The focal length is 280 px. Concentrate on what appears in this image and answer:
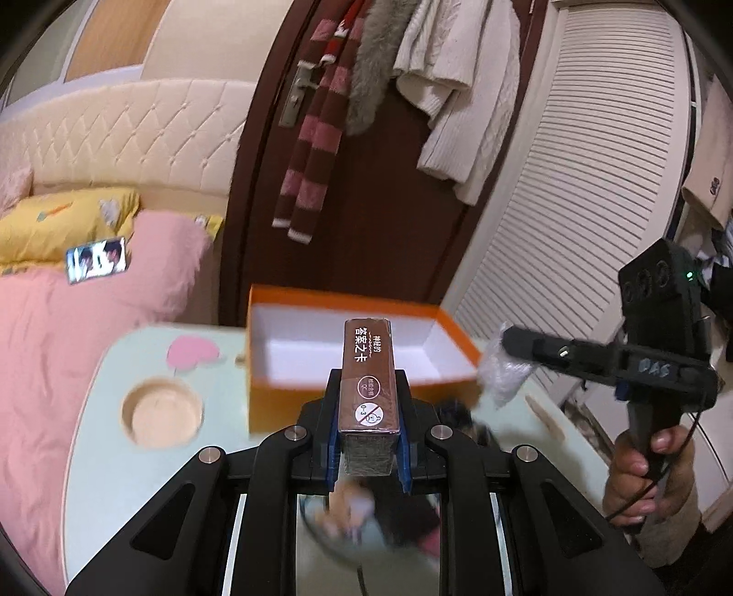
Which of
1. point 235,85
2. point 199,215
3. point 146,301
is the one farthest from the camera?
point 199,215

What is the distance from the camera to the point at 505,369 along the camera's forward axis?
139mm

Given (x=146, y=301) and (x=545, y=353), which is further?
(x=146, y=301)

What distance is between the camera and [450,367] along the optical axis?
0.338m

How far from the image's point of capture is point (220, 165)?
0.651 meters

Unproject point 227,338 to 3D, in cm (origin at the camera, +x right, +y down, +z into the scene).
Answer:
(-15.1, 3.4, 28.3)

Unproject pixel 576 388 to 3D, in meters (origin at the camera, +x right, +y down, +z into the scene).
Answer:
(0.542, 0.206, 0.548)

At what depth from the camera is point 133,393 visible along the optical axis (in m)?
0.177

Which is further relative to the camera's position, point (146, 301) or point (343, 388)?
point (146, 301)

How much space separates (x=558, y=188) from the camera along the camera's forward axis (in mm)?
625

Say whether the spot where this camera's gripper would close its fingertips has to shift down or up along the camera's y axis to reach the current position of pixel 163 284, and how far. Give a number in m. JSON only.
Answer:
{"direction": "up", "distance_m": 0.080}

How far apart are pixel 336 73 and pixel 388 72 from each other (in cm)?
14.0

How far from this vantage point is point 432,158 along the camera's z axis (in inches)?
27.95

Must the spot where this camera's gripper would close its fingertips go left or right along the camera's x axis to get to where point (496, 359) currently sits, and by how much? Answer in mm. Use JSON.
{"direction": "right", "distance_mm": 74}

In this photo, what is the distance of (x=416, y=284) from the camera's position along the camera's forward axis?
102.0 cm

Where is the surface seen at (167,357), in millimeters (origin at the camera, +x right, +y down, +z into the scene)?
(-196, 49, 227)

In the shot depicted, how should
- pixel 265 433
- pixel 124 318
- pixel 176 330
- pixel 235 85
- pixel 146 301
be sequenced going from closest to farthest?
pixel 265 433
pixel 176 330
pixel 124 318
pixel 146 301
pixel 235 85

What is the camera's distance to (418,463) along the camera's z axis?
67 millimetres

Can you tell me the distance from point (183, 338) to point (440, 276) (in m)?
0.905

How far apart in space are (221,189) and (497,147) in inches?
32.79

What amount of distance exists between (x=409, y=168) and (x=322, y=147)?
0.295 metres

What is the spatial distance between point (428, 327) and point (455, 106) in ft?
2.255

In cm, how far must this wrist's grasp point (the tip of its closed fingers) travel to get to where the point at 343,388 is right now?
4.1

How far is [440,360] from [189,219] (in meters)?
0.732

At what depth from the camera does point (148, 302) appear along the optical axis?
403 mm

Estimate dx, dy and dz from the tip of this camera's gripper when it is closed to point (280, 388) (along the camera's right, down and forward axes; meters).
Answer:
(-0.055, 0.018, 0.044)

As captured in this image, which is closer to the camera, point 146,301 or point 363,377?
point 363,377
